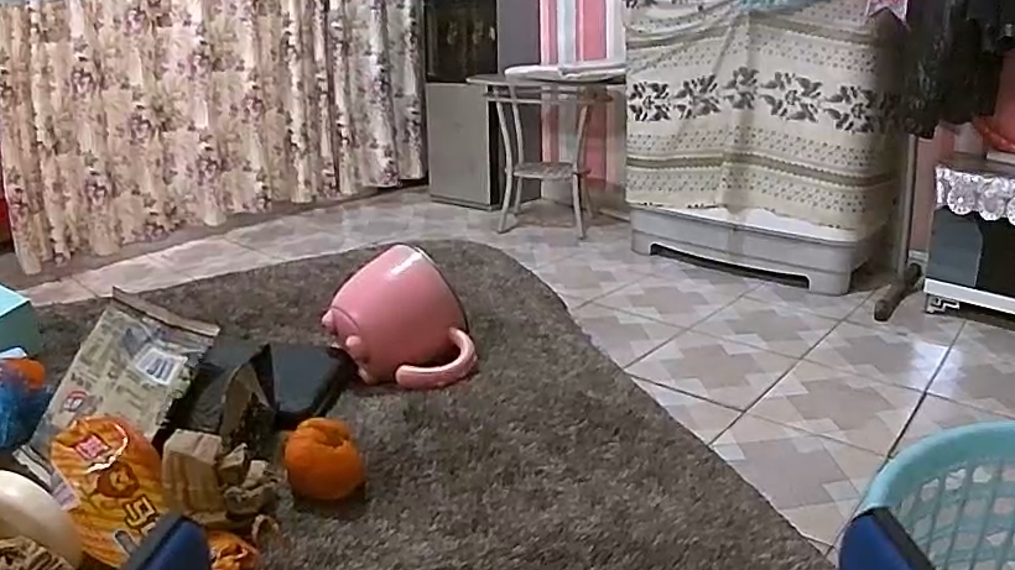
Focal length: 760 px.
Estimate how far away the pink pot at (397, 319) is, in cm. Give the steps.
Actual span ≈ 7.7 cm
Edge pixels: (356, 365), (453, 293)
Span in the image = √((453 − 356)² + (365 − 293)²) = 121 px
Depth = focal length × actual span ÷ span in the image = 760 × 7.7 ÷ 121 = 48.4 cm
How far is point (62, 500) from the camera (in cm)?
30.2
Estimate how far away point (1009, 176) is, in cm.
173.0
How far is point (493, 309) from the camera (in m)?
0.57
